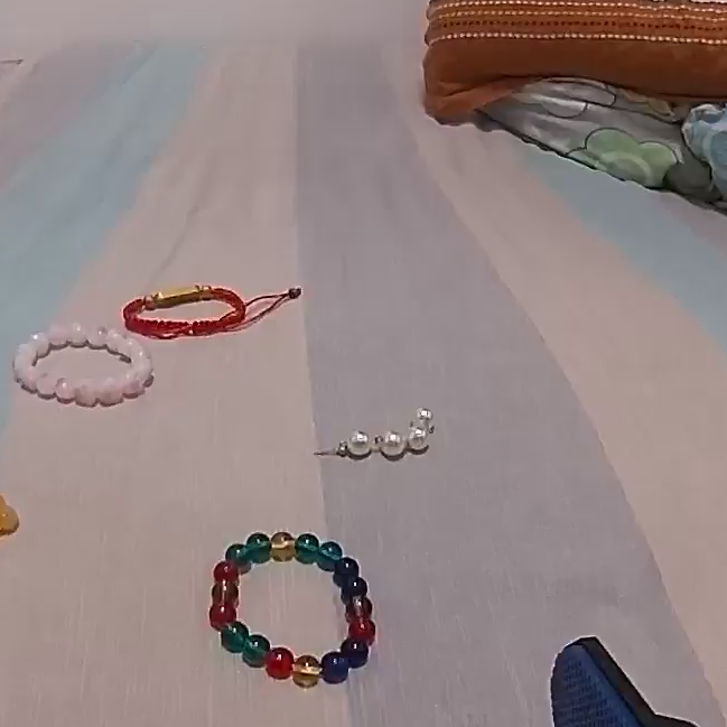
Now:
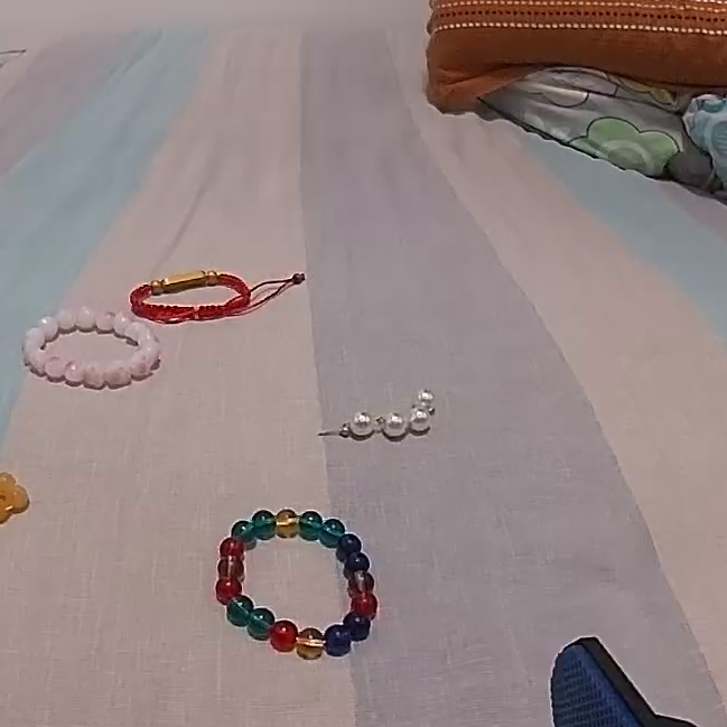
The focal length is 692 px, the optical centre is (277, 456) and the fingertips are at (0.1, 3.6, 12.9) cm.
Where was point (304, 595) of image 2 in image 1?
[300, 620]
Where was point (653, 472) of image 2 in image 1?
[656, 494]
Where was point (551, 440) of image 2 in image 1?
[552, 465]
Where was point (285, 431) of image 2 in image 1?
[279, 454]
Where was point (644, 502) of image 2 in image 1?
[648, 527]
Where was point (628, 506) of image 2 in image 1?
[632, 532]
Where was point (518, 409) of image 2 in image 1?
[518, 433]
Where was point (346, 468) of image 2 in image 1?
[342, 494]
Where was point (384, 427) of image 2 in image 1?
[382, 446]
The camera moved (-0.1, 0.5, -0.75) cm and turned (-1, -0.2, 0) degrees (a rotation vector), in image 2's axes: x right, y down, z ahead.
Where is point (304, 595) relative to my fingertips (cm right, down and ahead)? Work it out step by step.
Match in image 1: (300, 620)
Lens distortion: too large to triangulate
Depth ≈ 25.4 cm
Right of the camera = (x − centre x) × depth / focal length = (304 − 277) × 25.4 / 692 = 1.0 cm
Down from the camera = (y − centre y) × depth / focal length = (595 − 456) × 25.4 / 692 = 5.1 cm
Offset = (right, down, depth) − fingertips = (1.0, 5.1, 25.4) − (0.1, 3.6, 12.9) = (0.9, 1.5, 12.5) cm
Between the fingers? no
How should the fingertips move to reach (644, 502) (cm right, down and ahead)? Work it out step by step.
Match in image 1: (648, 527)
Lens distortion: too large to triangulate
Depth ≈ 29.3 cm
Right of the camera ≈ 17.3 cm
Down from the camera ≈ 2.2 cm
Offset = (right, down, depth) − fingertips = (17.3, 2.2, 29.3) − (0.1, 3.6, 12.9) = (17.2, -1.4, 16.4) cm
Between the fingers? no
